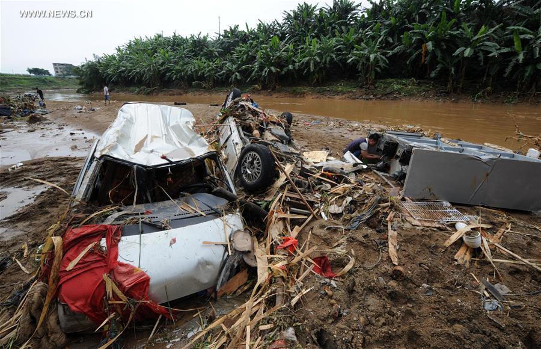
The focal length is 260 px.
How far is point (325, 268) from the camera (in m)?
3.033
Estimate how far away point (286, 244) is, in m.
3.363
